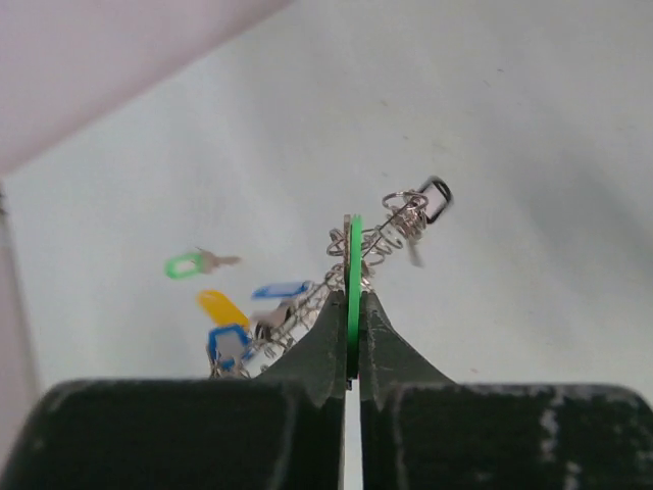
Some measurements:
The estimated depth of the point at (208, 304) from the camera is 49.8 cm.
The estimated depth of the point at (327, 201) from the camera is 49.0 cm.
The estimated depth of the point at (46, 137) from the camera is 62.7 cm.
